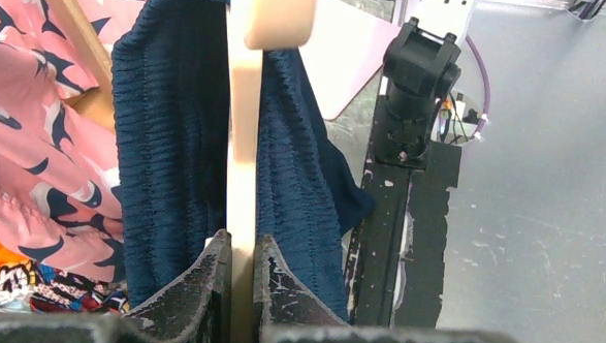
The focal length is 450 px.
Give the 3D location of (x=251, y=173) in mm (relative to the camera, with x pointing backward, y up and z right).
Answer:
(-121, 0, -14)

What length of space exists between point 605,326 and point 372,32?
0.511 m

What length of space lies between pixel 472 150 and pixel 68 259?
519 millimetres

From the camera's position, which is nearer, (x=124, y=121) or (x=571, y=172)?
(x=124, y=121)

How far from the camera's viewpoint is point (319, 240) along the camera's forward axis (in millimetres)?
193

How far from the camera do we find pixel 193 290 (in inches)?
3.53

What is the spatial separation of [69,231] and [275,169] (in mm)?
315

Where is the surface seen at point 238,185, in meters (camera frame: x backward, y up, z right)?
(-0.122, -0.004, -0.018)

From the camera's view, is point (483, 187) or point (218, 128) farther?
point (483, 187)

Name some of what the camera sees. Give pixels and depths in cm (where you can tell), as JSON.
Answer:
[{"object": "hanger", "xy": [244, 143]}, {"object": "shorts", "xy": [172, 122], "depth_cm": 18.2}]

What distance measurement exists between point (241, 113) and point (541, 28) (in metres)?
0.773

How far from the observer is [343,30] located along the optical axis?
2.440ft

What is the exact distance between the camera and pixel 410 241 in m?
0.563

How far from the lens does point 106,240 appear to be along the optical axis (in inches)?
17.94

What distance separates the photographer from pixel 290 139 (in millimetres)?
186

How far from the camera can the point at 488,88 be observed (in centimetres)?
68.0

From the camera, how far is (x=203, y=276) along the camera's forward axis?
9.8 cm

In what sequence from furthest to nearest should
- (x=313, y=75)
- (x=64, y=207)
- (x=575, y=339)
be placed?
(x=313, y=75) > (x=575, y=339) > (x=64, y=207)
